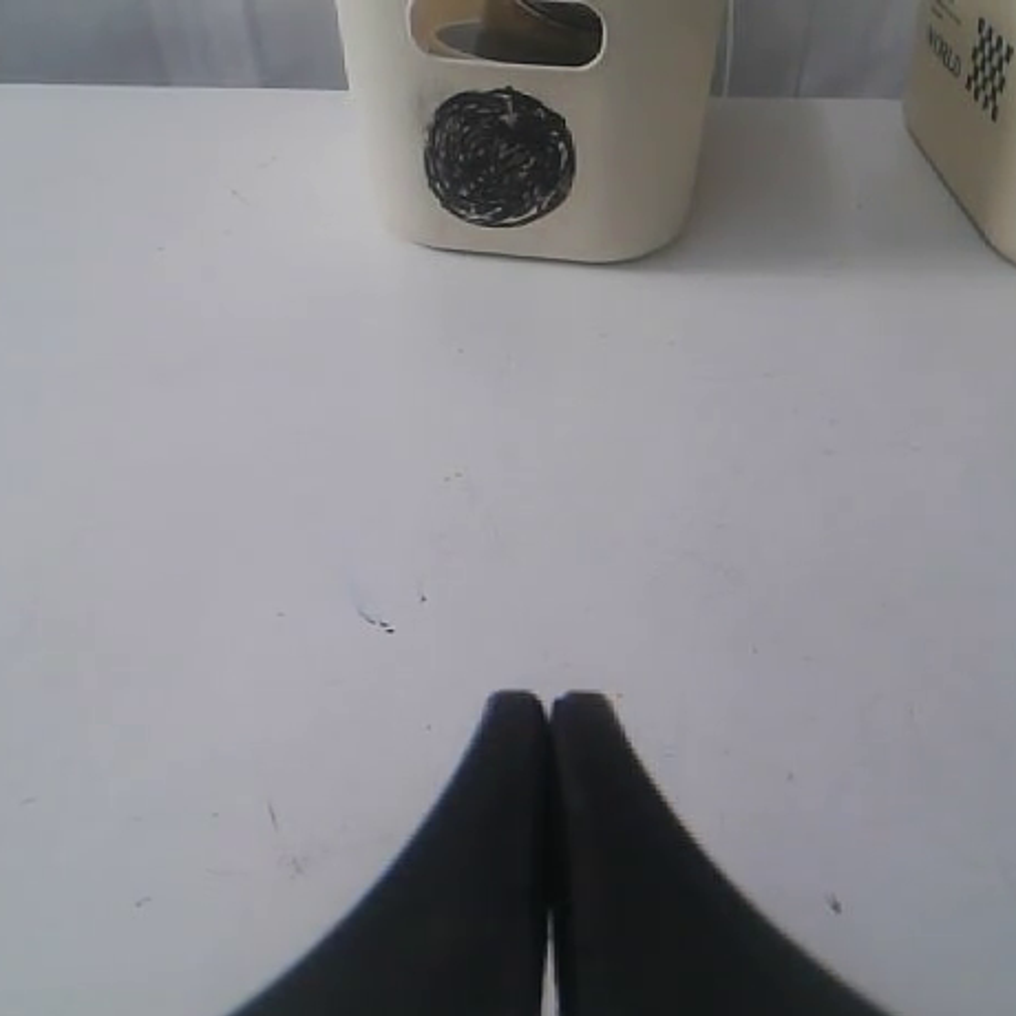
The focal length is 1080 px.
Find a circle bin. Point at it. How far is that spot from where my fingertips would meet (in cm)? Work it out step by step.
Where the fingertips would meet: pixel (547, 770), depth ~ 12.0 cm
Circle bin: pixel (533, 127), depth ~ 45.2 cm
Ahead = object depth - fingertip depth = 45.2 - 12.0 = 33.2 cm
Right of the fingertips ~ -0.1 cm
Down from the fingertips ~ -17.9 cm
Distance = sqrt(ahead**2 + right**2 + down**2) = sqrt(33.2**2 + (-0.1)**2 + (-17.9)**2) = 37.7 cm
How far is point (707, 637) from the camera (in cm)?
32.6
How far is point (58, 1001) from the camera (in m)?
0.24
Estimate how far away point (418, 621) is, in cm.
32.8
